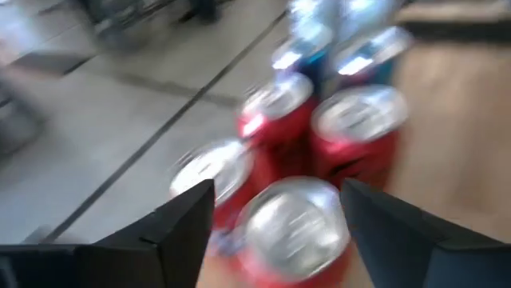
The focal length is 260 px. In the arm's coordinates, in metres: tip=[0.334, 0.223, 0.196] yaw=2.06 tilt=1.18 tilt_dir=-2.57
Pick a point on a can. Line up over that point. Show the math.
Can: pixel (295, 224)
Going straight down, the gripper lands at: (290, 230)
Error right in the picture ≈ 0.003 m
Error up in the picture ≈ 0.004 m
Picture right, in the arm's axes = (cos(yaw), sin(yaw)) = (cos(2.06), sin(2.06)) = (-0.470, 0.883)
Picture up, in the arm's axes = (-sin(yaw), cos(yaw)) = (-0.883, -0.470)
Move = error right × picture right + error up × picture up = 0.003 × (-0.470, 0.883) + 0.004 × (-0.883, -0.470) = (-0.005, 0.001) m
New position = tip + move = (0.334, 0.223) + (-0.005, 0.001) = (0.329, 0.224) m
Length of the move = √((-0.005)² + 0.001²) = 0.005 m
Lined up before the move (within 0.02 m)? 0.005 < 0.02, so yes
